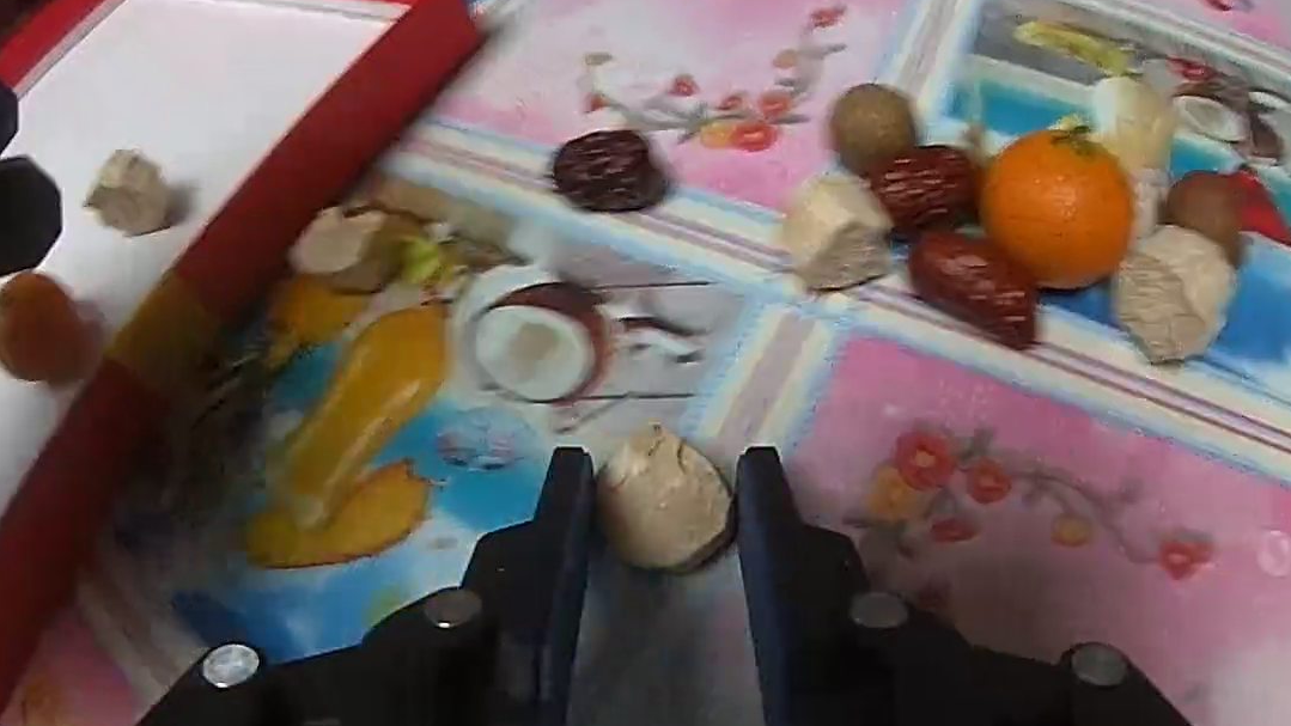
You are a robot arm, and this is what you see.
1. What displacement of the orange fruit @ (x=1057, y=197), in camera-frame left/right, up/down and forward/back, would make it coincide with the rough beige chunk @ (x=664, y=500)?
7.7cm to the left, 5.2cm down and 1.4cm back
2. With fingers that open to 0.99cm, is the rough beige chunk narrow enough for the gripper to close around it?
no
